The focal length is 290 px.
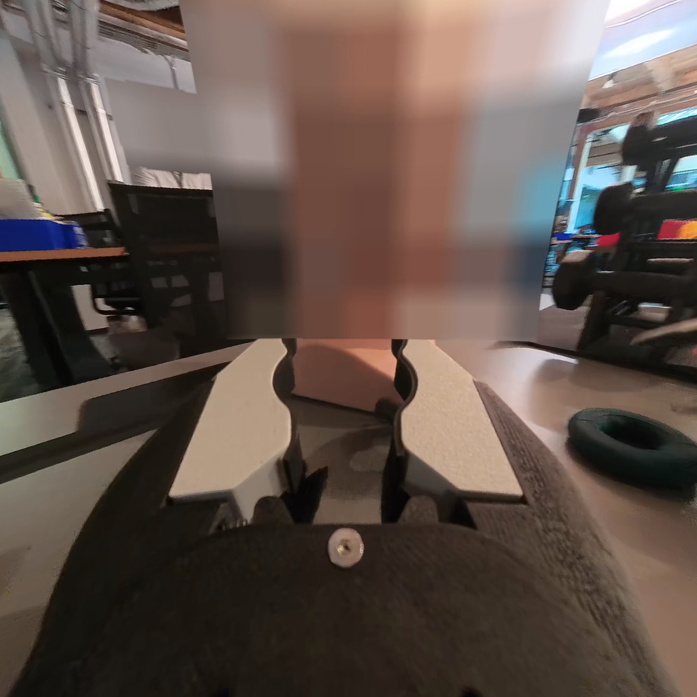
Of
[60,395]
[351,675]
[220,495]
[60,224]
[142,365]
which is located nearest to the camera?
[351,675]

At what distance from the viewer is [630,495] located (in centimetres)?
18.7

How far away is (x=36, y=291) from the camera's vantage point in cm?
123.7

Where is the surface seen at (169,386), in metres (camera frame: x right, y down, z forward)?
(-0.219, 0.046, 0.357)

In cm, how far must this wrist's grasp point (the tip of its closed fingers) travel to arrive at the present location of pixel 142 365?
41.4

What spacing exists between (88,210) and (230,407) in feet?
14.598

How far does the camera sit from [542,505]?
6.0 cm

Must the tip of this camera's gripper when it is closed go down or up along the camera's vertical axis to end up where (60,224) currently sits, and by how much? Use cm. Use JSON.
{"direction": "up", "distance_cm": 50.9}

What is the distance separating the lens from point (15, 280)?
58.01 inches

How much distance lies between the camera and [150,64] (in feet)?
10.752

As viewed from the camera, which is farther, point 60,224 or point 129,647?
point 60,224

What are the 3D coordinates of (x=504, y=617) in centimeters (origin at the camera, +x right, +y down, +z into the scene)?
(2.3, 3.9, 4.3)

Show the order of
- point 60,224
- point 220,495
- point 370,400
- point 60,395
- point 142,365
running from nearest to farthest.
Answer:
point 220,495, point 370,400, point 60,395, point 142,365, point 60,224

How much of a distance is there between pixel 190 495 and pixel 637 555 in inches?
8.61

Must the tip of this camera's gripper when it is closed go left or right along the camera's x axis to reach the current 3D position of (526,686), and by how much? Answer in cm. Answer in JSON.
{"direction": "right", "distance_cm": 2.3}

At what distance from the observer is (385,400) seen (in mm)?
258

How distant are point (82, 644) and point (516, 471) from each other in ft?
0.271

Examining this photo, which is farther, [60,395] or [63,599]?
[60,395]

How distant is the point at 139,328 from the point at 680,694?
4085 millimetres

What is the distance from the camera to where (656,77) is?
15.661 ft

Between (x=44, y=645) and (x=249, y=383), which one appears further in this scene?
(x=249, y=383)

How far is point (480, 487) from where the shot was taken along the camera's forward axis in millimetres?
64

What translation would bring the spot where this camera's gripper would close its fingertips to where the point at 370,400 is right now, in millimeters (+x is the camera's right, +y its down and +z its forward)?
(20, 64, 118)

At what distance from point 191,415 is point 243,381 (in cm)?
1.8

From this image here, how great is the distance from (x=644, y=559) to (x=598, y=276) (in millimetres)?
354

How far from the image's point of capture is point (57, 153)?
9.613 ft

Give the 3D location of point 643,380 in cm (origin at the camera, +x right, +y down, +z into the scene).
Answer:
(32.8, 3.6, 32.5)
